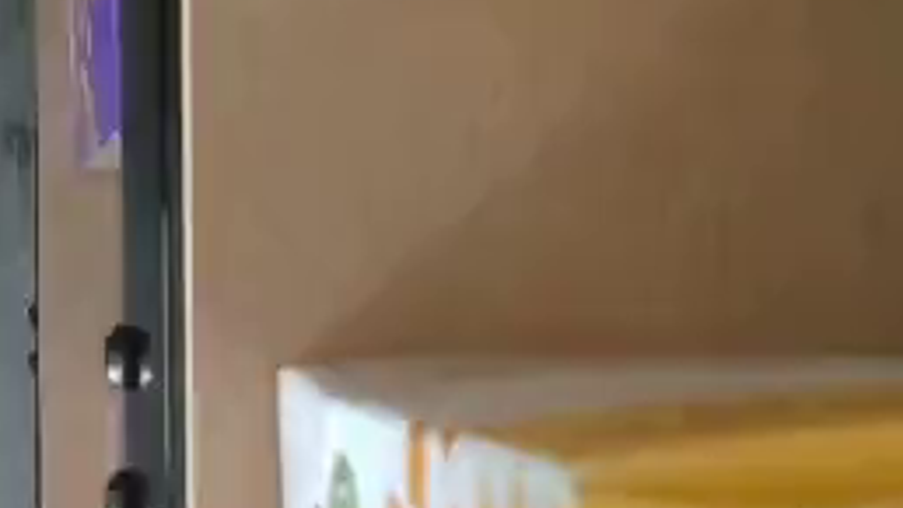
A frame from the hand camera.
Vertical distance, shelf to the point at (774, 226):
0.0 cm
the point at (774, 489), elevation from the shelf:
13.5 cm
